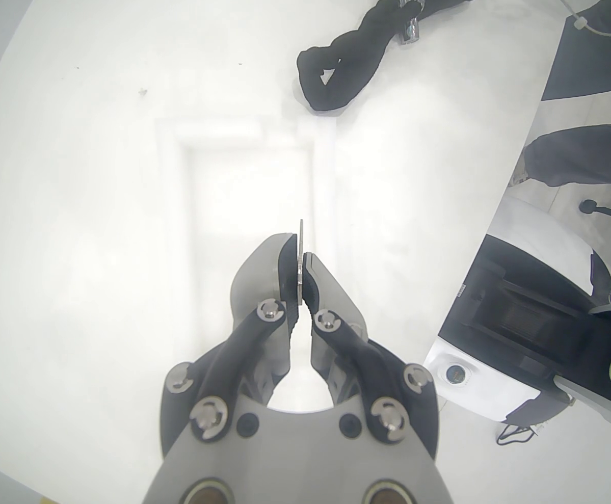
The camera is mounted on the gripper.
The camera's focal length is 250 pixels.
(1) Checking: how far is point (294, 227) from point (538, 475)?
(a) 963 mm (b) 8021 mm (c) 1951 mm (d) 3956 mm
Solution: c
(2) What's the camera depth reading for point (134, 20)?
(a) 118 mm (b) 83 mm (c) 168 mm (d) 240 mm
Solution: d
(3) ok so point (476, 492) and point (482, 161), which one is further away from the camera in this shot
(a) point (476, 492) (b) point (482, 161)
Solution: a
